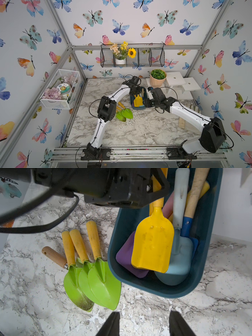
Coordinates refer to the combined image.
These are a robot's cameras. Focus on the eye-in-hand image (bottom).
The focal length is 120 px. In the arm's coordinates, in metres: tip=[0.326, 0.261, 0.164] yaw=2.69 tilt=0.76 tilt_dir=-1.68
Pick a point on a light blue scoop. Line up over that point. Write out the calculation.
Light blue scoop: at (178, 259)
Where the gripper would land: (165, 298)
Offset right in the picture ≈ 0.030 m
Offset up in the picture ≈ 0.066 m
Picture right, in the arm's axes = (cos(yaw), sin(yaw)) = (cos(2.69), sin(2.69)) = (-0.900, 0.436)
Picture up, in the arm's axes = (-sin(yaw), cos(yaw)) = (-0.436, -0.900)
Move = offset right · picture right + offset up · picture up = 0.030 · (-0.900, 0.436) + 0.066 · (-0.436, -0.900) = (-0.056, -0.046) m
Goal = tip + move = (0.326, 0.261) + (-0.056, -0.046) = (0.270, 0.215) m
Distance to move = √((-0.056)² + (-0.046)²) = 0.072 m
Lined up to begin with (within 0.02 m)? 0.072 ≥ 0.02, so no
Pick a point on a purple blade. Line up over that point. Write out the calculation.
Purple blade: at (126, 258)
Where the gripper would land: (165, 298)
Offset right in the picture ≈ -0.068 m
Offset up in the picture ≈ 0.072 m
Picture right, in the arm's axes = (cos(yaw), sin(yaw)) = (cos(2.69), sin(2.69)) = (-0.900, 0.436)
Picture up, in the arm's axes = (-sin(yaw), cos(yaw)) = (-0.436, -0.900)
Move = offset right · picture right + offset up · picture up = -0.068 · (-0.900, 0.436) + 0.072 · (-0.436, -0.900) = (0.030, -0.094) m
Goal = tip + move = (0.326, 0.261) + (0.030, -0.094) = (0.356, 0.167) m
Distance to move = √(0.030² + (-0.094)²) = 0.099 m
Lined up to begin with (within 0.02 m)? 0.099 ≥ 0.02, so no
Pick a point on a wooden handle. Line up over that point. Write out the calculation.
Wooden handle: at (196, 187)
Where the gripper would land: (165, 298)
Offset right in the picture ≈ 0.067 m
Offset up in the picture ≈ 0.177 m
Picture right, in the arm's axes = (cos(yaw), sin(yaw)) = (cos(2.69), sin(2.69)) = (-0.900, 0.436)
Picture up, in the arm's axes = (-sin(yaw), cos(yaw)) = (-0.436, -0.900)
Move = offset right · picture right + offset up · picture up = 0.067 · (-0.900, 0.436) + 0.177 · (-0.436, -0.900) = (-0.137, -0.130) m
Goal = tip + move = (0.326, 0.261) + (-0.137, -0.130) = (0.189, 0.131) m
Distance to move = √((-0.137)² + (-0.130)²) = 0.189 m
Lined up to begin with (within 0.02 m)? 0.189 ≥ 0.02, so no
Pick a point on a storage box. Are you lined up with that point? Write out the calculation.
Storage box: at (208, 219)
Where the gripper would land: (165, 298)
Offset right in the picture ≈ 0.080 m
Offset up in the picture ≈ 0.120 m
Picture right, in the arm's axes = (cos(yaw), sin(yaw)) = (cos(2.69), sin(2.69)) = (-0.900, 0.436)
Picture up, in the arm's axes = (-sin(yaw), cos(yaw)) = (-0.436, -0.900)
Move = offset right · picture right + offset up · picture up = 0.080 · (-0.900, 0.436) + 0.120 · (-0.436, -0.900) = (-0.124, -0.073) m
Goal = tip + move = (0.326, 0.261) + (-0.124, -0.073) = (0.202, 0.188) m
Distance to move = √((-0.124)² + (-0.073)²) = 0.144 m
Lined up (within 0.02 m)? 0.144 ≥ 0.02, so no
